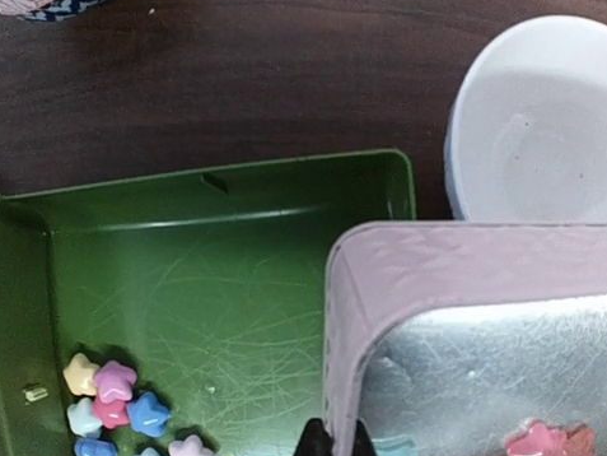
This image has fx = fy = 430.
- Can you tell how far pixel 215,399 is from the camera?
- About 20.1 cm.
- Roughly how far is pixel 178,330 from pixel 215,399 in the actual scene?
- Straight line: 3.9 cm.
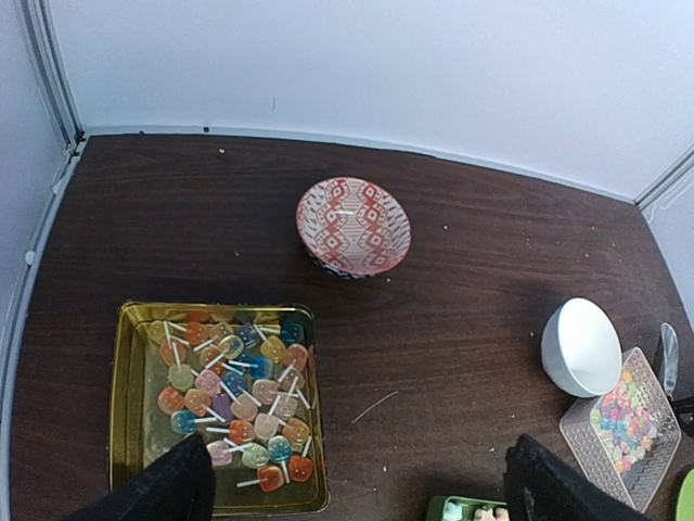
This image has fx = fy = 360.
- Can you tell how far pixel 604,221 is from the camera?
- About 60.5 cm.
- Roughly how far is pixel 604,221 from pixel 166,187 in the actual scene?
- Straight line: 74.9 cm.
